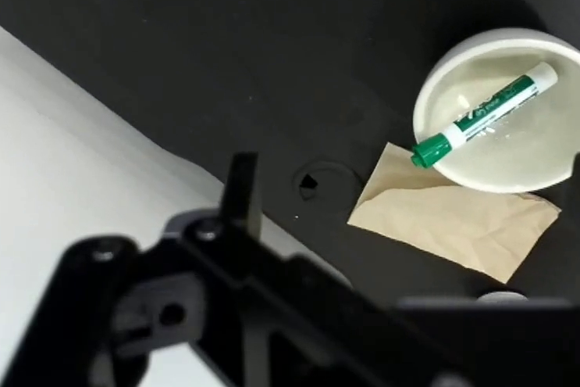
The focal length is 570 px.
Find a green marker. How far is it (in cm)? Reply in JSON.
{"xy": [535, 82], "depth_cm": 40.1}
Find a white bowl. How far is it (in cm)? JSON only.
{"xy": [514, 160], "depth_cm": 43.5}
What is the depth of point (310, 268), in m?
0.095
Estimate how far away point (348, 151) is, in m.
0.508
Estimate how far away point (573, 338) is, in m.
0.088
